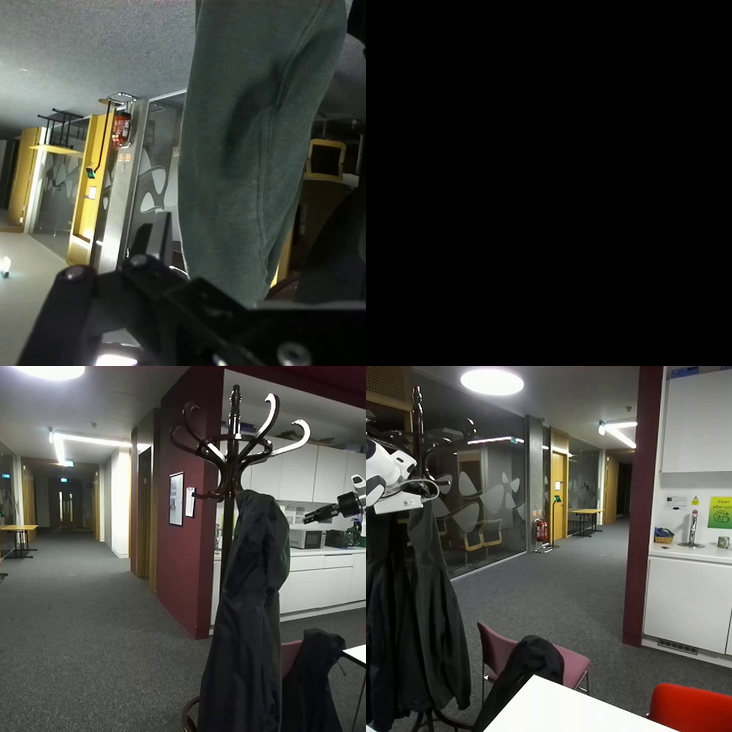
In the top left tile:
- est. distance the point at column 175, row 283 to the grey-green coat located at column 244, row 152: 0.133 metres
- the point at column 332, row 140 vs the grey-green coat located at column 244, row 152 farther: the point at column 332, row 140
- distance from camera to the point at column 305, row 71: 0.227 metres
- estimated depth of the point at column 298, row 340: 0.077 metres
